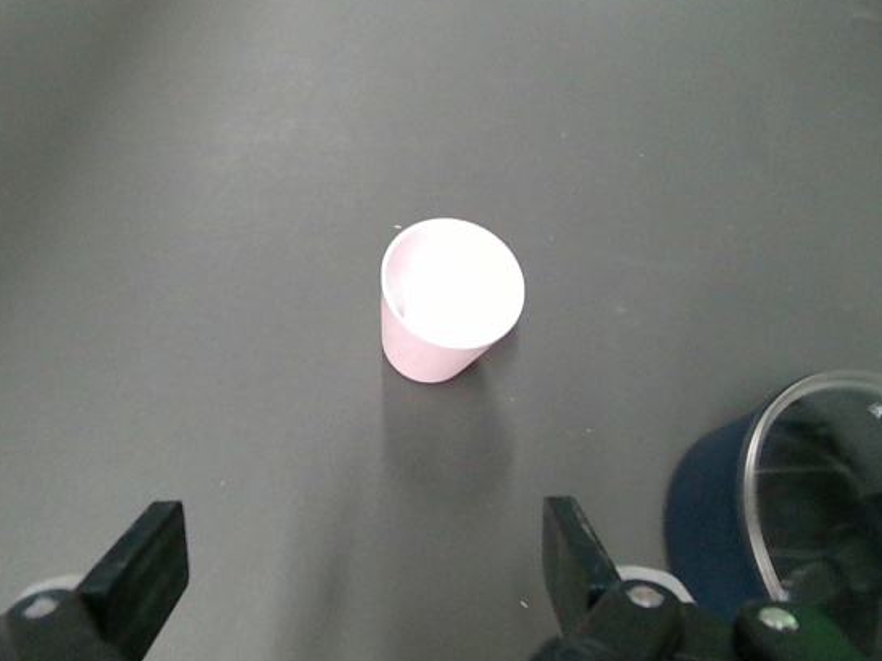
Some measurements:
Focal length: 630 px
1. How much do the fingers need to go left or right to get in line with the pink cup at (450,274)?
Looks like 3.5 centimeters right.
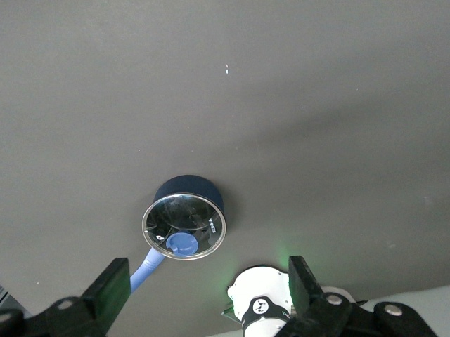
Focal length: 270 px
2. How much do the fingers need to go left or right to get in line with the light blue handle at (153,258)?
Looks like 13.6 centimeters left.
